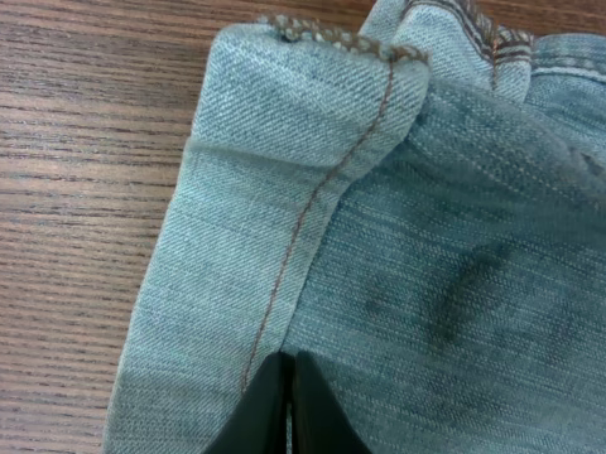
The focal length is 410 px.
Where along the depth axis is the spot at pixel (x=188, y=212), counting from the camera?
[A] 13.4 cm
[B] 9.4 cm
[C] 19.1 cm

B

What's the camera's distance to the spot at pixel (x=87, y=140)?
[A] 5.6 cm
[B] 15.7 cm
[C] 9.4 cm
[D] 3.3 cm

C

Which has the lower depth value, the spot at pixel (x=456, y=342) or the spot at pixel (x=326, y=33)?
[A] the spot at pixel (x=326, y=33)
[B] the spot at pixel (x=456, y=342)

A

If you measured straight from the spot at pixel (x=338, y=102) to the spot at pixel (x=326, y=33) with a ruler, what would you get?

1.4 cm

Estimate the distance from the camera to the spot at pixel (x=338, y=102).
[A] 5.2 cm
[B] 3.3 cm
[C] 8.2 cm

C

